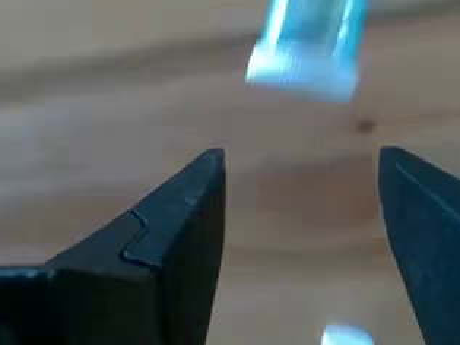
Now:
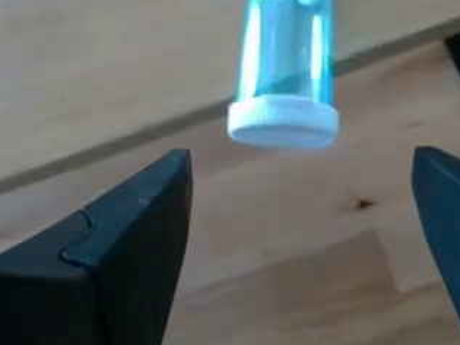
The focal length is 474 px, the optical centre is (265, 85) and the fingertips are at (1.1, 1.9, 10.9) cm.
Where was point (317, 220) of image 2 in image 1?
[320, 134]
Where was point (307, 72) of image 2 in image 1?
[336, 18]
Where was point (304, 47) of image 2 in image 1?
out of view
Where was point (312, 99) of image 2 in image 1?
[334, 57]
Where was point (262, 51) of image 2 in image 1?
out of view
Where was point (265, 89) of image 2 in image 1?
[290, 34]
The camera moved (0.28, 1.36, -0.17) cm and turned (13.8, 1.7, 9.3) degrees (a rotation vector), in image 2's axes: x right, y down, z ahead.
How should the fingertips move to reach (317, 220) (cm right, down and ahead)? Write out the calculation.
Match in image 1: (320, 134)
Lens distortion: small
Without the rotation = (320, 134) rotated by (-13.8, -1.7, -9.3) degrees = (326, 245)
Shift in y = 245 − 220 = 25 px
Pixels from centre = 245 − 85 = 160 px
Depth = (focal length × move down − pixels from centre × move ahead) / shift = (474 × 1.36 − 160 × (-0.17)) / 25 = (644.64 − (-27.2)) / 25 = 671.84 / 25 = 26.9 cm
Right of the camera = (x − centre x) × depth / focal length = (317 − 265) × 26.9 / 474 = 3.0 cm
Down from the camera = (y − centre y) × depth / focal length = (220 − 85) × 26.9 / 474 = 7.7 cm
From the fingertips = (right, down, depth) − fingertips = (3.0, 7.7, 26.9) − (1.1, 1.9, 10.9) = (1.9, 5.8, 16.0) cm
Is that point where the fingertips would close? no
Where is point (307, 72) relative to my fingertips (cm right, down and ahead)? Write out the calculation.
Match in image 1: (336, 18)
Lens distortion: small
Without the rotation = (336, 18) rotated by (-13.8, -1.7, -9.3) degrees = (319, 123)
Shift in y = 123 − 72 = 51 px
Pixels from centre = 123 − 85 = 38 px
Depth = (focal length × move down − pixels from centre × move ahead) / shift = (474 × 1.36 − 38 × (-0.17)) / 51 = (644.64 − (-6.46)) / 51 = 651.1 / 51 = 12.8 cm
Right of the camera = (x − centre x) × depth / focal length = (307 − 265) × 12.8 / 474 = 1.1 cm
Down from the camera = (y − centre y) × depth / focal length = (72 − 85) × 12.8 / 474 = -0.4 cm
From the fingertips = (right, down, depth) − fingertips = (1.1, -0.4, 12.8) − (1.1, 1.9, 10.9) = (0.0, -2.3, 1.9) cm
Is that point where the fingertips would close? no
